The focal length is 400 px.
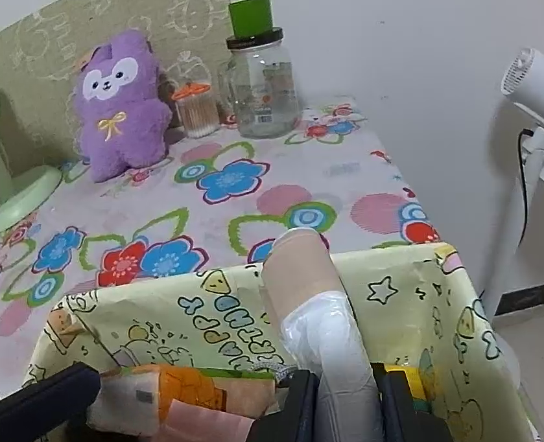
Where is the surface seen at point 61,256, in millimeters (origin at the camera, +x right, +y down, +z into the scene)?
(-241, 31, 410)

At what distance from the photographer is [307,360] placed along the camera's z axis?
0.12 meters

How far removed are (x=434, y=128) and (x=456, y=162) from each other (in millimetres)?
92

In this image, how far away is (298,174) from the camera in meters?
0.43

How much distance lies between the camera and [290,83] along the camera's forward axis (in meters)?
0.51

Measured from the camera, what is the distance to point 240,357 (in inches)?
7.50

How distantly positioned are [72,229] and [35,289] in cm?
9.8

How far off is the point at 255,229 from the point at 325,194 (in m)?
0.08

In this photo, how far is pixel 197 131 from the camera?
1.917ft

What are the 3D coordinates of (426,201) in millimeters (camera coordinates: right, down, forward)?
(307, -44, 762)

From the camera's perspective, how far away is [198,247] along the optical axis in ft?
1.18

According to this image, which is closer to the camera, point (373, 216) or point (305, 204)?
point (373, 216)

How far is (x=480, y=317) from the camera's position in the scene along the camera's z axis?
0.407 feet

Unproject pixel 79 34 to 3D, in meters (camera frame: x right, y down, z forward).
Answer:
(-0.326, -0.313, 0.552)

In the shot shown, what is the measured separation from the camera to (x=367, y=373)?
0.11 metres

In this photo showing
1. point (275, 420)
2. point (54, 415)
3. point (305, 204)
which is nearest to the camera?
point (275, 420)

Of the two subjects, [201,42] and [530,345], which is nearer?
[201,42]

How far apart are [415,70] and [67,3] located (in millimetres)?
591

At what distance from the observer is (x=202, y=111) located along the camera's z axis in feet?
1.86

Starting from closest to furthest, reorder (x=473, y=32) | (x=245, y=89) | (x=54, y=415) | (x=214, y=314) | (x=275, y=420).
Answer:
(x=275, y=420)
(x=54, y=415)
(x=214, y=314)
(x=245, y=89)
(x=473, y=32)

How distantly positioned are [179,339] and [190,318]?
0.055 ft

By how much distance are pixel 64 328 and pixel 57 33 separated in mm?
583

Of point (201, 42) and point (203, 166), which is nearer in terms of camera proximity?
point (203, 166)
